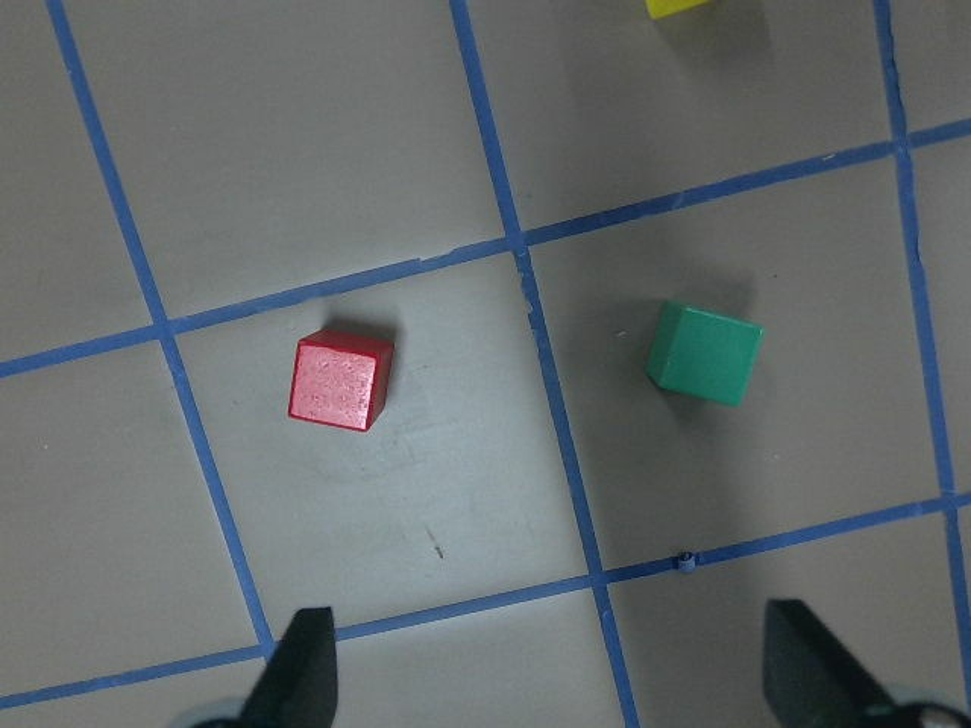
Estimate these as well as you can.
<question>how far in front of the tool tip is the red block, along the approach
[A] 0.164 m
[B] 0.255 m</question>
<answer>B</answer>
<question>How should I move — left/right, up/down — so the gripper aims at the red block?
[A] left: 0.101 m, up: 0.027 m
[B] left: 0.101 m, down: 0.027 m
[C] right: 0.101 m, down: 0.027 m
[D] right: 0.101 m, up: 0.027 m</question>
<answer>A</answer>
